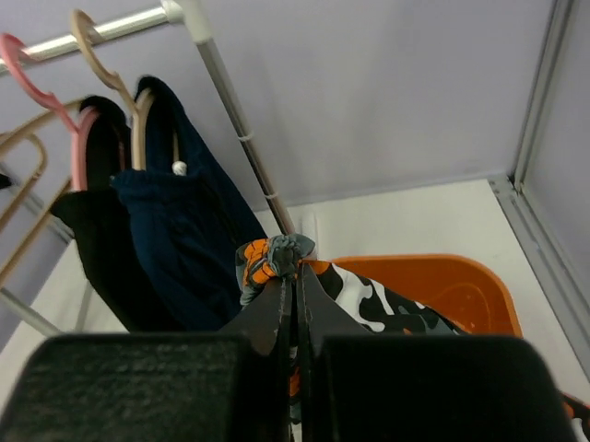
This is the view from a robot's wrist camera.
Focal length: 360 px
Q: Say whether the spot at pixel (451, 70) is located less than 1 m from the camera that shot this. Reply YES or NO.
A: YES
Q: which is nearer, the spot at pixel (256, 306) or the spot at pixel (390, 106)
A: spot at pixel (256, 306)
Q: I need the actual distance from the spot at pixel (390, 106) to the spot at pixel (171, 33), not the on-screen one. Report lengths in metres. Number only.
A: 0.429
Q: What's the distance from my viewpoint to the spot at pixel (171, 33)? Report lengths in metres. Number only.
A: 0.623
